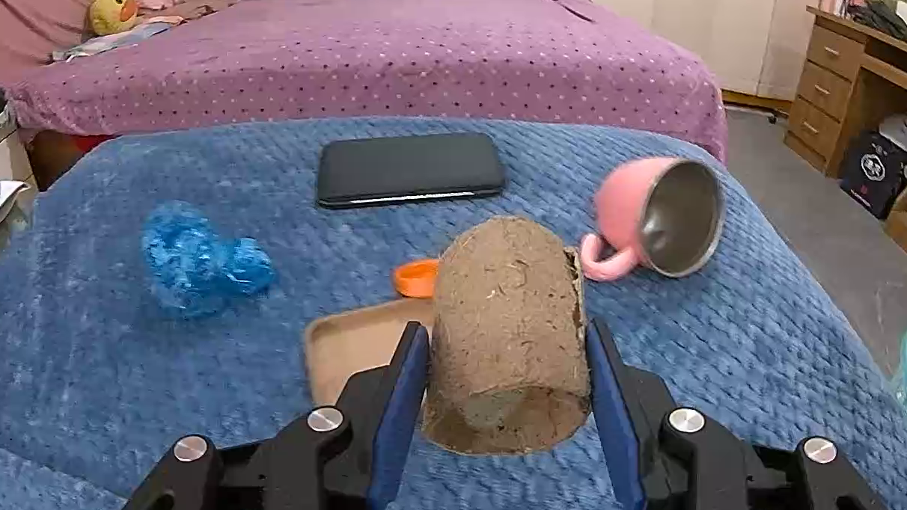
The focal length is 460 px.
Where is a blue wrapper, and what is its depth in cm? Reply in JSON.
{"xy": [197, 268], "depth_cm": 22.4}
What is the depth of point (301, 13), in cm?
138.0
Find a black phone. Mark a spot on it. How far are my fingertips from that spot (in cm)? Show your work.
Where the fingertips would meet: pixel (502, 341), depth ≈ 13.1 cm
Black phone: pixel (447, 164), depth ≈ 38.1 cm
Ahead = object depth − fingertip depth = 38.1 − 13.1 = 25.0 cm
Right of the fingertips ≈ -4.6 cm
Down from the fingertips ≈ -8.2 cm
Total distance = √(ahead² + right² + down²) = √(25.0² + (-4.6)² + (-8.2)²) = 26.7 cm
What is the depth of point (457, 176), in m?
0.372
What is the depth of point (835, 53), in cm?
163.5
